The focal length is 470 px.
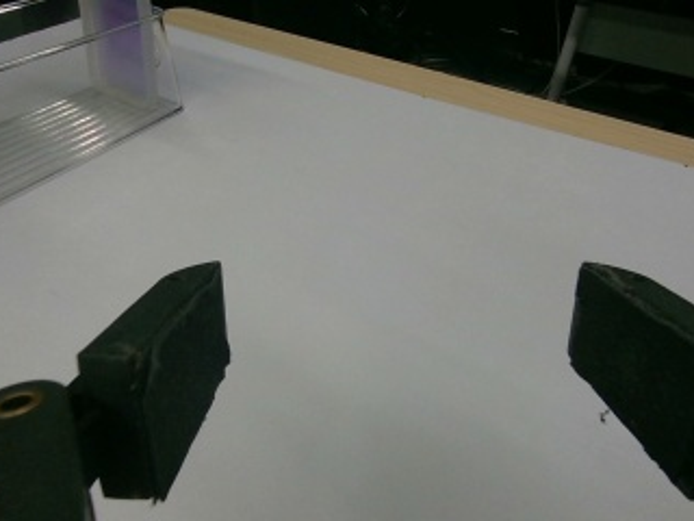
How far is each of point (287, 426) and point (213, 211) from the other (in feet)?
0.49

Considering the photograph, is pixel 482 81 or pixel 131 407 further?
pixel 482 81

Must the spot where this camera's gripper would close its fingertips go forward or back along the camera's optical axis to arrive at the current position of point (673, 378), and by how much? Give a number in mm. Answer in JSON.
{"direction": "back", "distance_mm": 43}

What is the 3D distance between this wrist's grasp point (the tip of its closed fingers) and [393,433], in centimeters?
10.0

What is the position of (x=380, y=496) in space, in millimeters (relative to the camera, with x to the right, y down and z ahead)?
(12, 87, 173)

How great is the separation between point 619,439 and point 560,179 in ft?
0.59

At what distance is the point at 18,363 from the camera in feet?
0.70

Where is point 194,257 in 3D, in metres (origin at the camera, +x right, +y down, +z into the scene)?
(-0.084, -0.002, 0.261)

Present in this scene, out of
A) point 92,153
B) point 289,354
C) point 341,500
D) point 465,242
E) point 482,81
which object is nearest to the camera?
point 341,500

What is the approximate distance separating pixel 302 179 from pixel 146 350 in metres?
0.26

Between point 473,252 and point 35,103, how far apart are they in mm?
364

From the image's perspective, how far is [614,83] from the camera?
1.67m

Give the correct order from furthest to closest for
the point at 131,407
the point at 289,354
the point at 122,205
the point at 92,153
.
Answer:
the point at 92,153
the point at 122,205
the point at 289,354
the point at 131,407

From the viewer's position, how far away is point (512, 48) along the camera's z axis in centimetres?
169.0

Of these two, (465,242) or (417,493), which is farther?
(465,242)

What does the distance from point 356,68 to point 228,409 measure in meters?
0.39

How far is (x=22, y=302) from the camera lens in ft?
0.78

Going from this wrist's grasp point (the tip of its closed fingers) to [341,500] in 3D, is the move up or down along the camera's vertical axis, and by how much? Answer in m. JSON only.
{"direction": "down", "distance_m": 0.081}

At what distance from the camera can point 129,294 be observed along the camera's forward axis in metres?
0.24

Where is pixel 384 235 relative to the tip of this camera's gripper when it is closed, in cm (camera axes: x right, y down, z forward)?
(1.0, -2.1, 16.0)

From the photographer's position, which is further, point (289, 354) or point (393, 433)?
point (289, 354)

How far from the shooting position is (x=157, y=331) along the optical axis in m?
0.07

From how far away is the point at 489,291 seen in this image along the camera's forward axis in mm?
242

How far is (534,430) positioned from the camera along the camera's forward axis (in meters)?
0.19

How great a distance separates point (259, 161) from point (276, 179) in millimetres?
25

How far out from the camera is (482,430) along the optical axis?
0.19 meters

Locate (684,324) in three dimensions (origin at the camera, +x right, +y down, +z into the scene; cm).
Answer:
(5.1, 1.0, 6.9)
